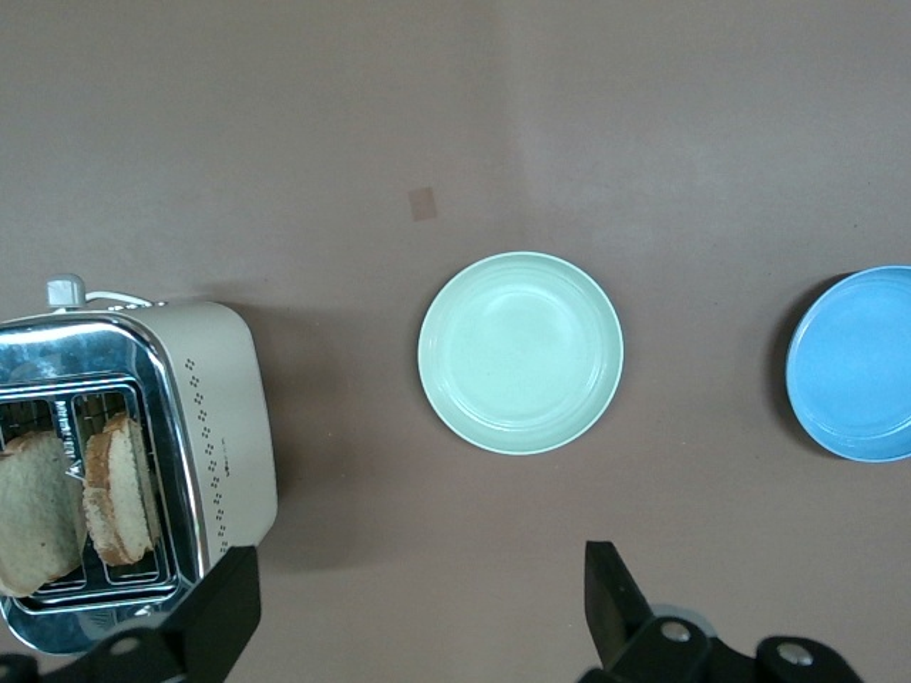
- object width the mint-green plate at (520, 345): 20.0 cm
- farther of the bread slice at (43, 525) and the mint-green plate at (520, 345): The mint-green plate
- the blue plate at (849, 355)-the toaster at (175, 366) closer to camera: The toaster
